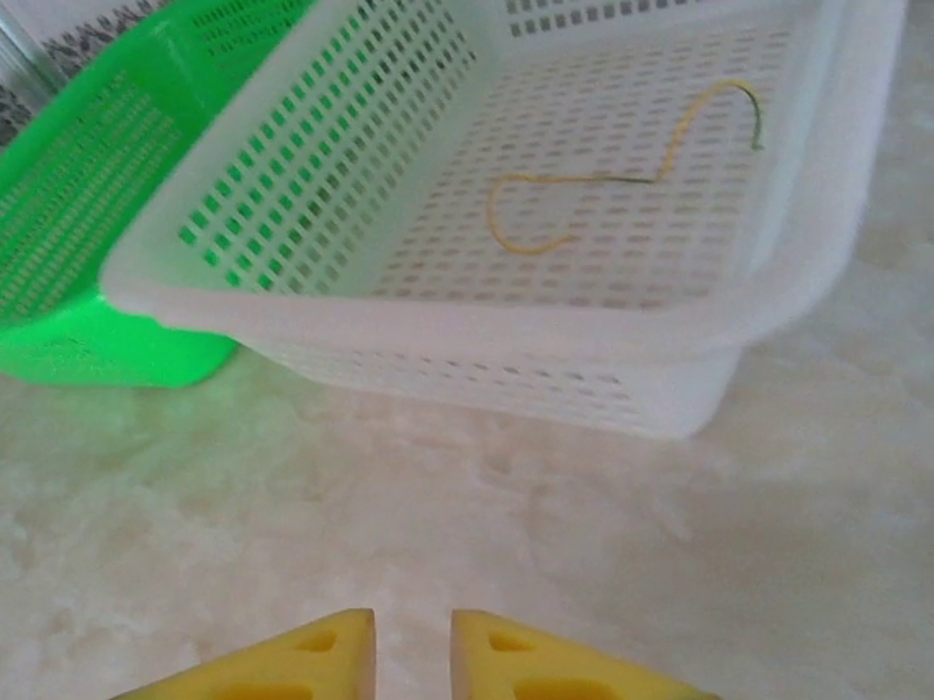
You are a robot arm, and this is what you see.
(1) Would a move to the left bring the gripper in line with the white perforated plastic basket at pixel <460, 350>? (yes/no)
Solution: no
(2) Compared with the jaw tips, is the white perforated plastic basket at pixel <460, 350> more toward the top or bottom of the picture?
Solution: top
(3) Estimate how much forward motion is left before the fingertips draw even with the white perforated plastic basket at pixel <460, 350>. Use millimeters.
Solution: 80
